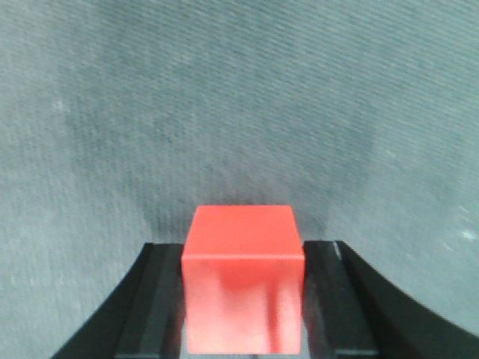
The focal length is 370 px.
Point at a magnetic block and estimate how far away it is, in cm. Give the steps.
Pixel: (243, 256)
Endpoints: (183, 279), (302, 279)
Span in the image = 302 - 183 = 119 px
Actual span: about 3.3 cm
Depth = focal length * actual span / span in the image = 370 * 3.3 / 119 = 10.3 cm
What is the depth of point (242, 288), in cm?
10.4
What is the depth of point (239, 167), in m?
0.127
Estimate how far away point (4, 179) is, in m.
0.130
